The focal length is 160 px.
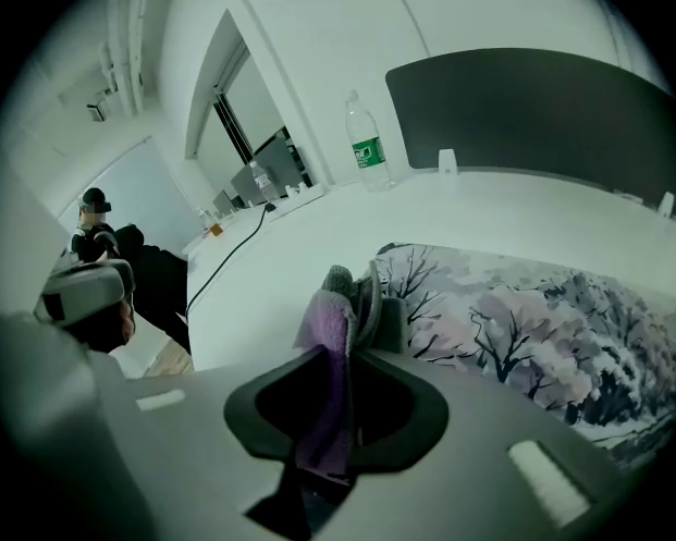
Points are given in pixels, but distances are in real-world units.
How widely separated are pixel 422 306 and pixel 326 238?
19.8cm

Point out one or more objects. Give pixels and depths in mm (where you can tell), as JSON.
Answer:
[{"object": "dark divider panel", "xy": [537, 114]}, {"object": "cloth", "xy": [333, 321], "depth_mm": 104}]

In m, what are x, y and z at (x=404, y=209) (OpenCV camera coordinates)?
(0.113, -0.104, 0.258)

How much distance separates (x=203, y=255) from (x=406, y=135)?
94.6 centimetres

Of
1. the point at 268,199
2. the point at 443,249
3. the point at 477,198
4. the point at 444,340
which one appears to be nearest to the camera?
the point at 444,340

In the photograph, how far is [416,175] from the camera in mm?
358

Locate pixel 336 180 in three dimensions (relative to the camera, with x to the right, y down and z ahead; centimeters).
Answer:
(-0.6, -37.9, 63.5)

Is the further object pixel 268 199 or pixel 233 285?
pixel 268 199

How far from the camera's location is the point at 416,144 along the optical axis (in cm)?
29.6

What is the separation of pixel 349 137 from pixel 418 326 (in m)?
0.378

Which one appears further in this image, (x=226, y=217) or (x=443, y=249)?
(x=226, y=217)

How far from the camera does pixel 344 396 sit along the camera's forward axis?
0.307 ft

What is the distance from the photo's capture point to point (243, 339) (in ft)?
0.602

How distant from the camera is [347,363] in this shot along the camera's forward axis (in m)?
0.096

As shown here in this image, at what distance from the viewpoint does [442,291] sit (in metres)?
0.132

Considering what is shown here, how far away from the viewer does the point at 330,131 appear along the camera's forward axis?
481 millimetres

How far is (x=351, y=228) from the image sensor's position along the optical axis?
0.912 ft

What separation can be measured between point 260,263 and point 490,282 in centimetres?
35.6
